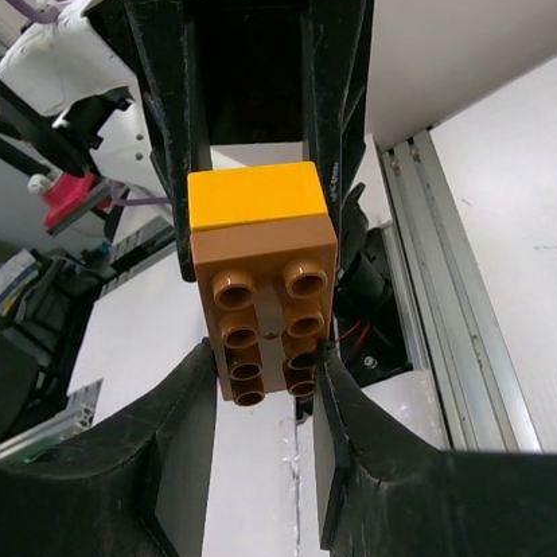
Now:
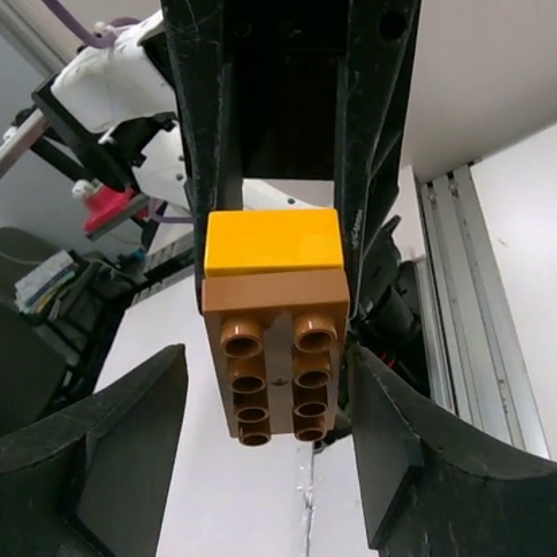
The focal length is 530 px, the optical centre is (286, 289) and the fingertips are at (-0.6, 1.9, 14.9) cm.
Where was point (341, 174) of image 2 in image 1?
[313, 128]
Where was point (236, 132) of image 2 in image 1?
[201, 96]
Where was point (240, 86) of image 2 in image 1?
[201, 48]
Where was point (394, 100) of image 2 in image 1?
[359, 53]
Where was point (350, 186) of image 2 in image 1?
[324, 139]
